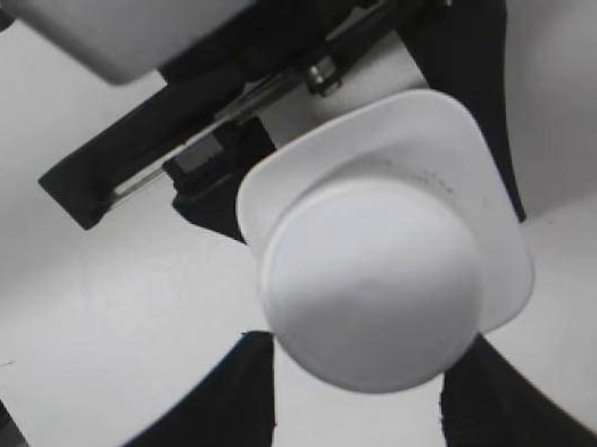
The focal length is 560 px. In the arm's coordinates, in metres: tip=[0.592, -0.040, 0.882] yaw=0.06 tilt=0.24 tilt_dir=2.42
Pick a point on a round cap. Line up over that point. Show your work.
Round cap: at (369, 283)
Spot straight below the gripper: (358, 368)
Error right in the image ≈ 0.005 m
Error up in the image ≈ 0.026 m
Image right, in the arm's axes = (cos(yaw), sin(yaw)) = (cos(0.06), sin(0.06)) = (0.998, 0.060)
Image up, in the arm's axes = (-sin(yaw), cos(yaw)) = (-0.060, 0.998)
Move = error right × image right + error up × image up = 0.005 × (0.998, 0.060) + 0.026 × (-0.060, 0.998) = (0.003, 0.026) m
Goal = tip + move = (0.592, -0.040) + (0.003, 0.026) = (0.595, -0.014) m
Distance to move = √(0.003² + 0.026²) = 0.026 m
Lined up before moving (within 0.02 m)? 0.026 ≥ 0.02, so no
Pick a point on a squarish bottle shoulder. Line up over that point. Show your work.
Squarish bottle shoulder: at (480, 193)
Spot straight below the gripper: (358, 368)
Error right in the image ≈ 0.024 m
Error up in the image ≈ 0.038 m
Image right, in the arm's axes = (cos(yaw), sin(yaw)) = (cos(0.06), sin(0.06)) = (0.998, 0.060)
Image up, in the arm's axes = (-sin(yaw), cos(yaw)) = (-0.060, 0.998)
Move = error right × image right + error up × image up = 0.024 × (0.998, 0.060) + 0.038 × (-0.060, 0.998) = (0.022, 0.039) m
Goal = tip + move = (0.592, -0.040) + (0.022, 0.039) = (0.614, -0.001) m
Distance to move = √(0.022² + 0.039²) = 0.045 m
Lined up before moving (within 0.02 m)? 0.045 ≥ 0.02, so no
